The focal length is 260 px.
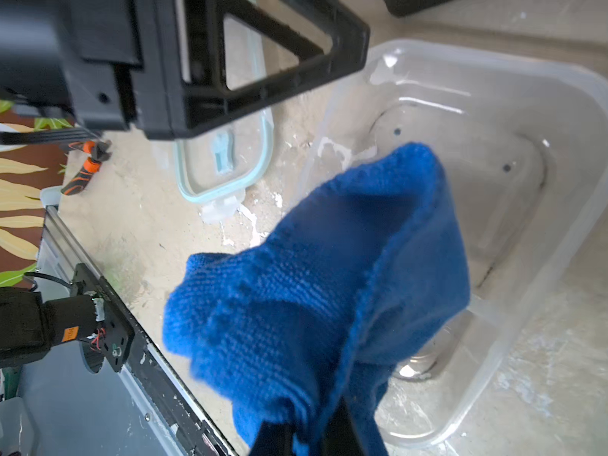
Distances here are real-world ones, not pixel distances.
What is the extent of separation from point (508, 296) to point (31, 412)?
36.09 inches

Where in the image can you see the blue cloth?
[312, 295]

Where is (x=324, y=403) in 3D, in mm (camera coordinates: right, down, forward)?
(5, 41, 64)

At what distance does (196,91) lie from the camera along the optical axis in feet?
0.264

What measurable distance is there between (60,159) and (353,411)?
0.736 metres

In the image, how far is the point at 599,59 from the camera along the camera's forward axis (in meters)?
0.148

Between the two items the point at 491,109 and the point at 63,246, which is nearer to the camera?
the point at 491,109

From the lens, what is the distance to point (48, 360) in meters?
0.528

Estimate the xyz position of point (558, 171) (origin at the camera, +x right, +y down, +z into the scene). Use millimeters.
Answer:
(153, -32, 156)

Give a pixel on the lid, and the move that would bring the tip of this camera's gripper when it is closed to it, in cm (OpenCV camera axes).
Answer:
[225, 154], offset (-8.7, -12.7, 18.8)

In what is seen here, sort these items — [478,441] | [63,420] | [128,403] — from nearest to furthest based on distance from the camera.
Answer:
[478,441]
[128,403]
[63,420]

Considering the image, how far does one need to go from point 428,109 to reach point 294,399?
199 millimetres

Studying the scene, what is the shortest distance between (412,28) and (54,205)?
0.727 m

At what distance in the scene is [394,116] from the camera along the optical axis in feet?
0.661

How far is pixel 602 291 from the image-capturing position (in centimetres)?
14.6

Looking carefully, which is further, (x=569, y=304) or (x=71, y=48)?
(x=569, y=304)

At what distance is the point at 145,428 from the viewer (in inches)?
13.98

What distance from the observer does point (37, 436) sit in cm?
54.7

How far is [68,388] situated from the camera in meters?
0.478
